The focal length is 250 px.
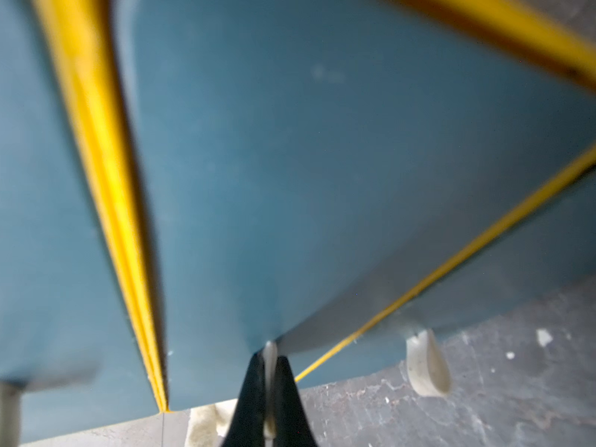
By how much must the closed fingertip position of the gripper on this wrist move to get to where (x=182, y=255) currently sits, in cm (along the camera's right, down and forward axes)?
(-1.3, -4.5, -4.8)

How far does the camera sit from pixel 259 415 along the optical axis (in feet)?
0.23

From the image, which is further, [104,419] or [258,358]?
[104,419]

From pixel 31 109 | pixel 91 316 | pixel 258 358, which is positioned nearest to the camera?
pixel 31 109

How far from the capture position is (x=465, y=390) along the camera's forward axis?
14.0 centimetres

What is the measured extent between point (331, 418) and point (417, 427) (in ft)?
0.36

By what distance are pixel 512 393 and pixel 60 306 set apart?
17.2 cm

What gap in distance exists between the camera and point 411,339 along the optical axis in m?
0.13

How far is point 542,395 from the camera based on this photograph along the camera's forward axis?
4.48 inches

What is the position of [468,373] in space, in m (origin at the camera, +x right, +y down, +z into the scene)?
(0.087, 0.072, 0.139)

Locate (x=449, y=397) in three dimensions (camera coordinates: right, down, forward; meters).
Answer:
(0.082, 0.089, 0.147)

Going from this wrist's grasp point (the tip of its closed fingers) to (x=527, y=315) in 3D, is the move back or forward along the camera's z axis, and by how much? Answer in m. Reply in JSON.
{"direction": "forward", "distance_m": 0.024}

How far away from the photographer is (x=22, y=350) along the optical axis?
0.176 ft

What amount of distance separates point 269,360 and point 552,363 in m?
0.12

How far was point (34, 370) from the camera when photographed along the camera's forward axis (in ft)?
0.20

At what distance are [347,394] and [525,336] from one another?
153 millimetres

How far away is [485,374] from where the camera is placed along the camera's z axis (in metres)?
0.13

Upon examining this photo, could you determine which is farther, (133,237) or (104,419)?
(104,419)

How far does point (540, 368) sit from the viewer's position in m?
0.12

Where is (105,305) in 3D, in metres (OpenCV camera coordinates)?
(-0.041, 0.017, 0.050)

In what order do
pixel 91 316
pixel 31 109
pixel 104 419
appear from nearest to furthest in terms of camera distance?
pixel 31 109 → pixel 91 316 → pixel 104 419

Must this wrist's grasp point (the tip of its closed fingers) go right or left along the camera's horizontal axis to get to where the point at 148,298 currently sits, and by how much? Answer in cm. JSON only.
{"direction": "left", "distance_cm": 2.4}

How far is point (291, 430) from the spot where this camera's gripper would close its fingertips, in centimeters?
3.0

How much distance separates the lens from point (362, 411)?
20.9 centimetres

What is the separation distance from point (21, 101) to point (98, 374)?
8.0 centimetres

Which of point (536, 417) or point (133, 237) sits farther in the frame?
point (536, 417)

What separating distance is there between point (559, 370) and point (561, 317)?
0.064 ft
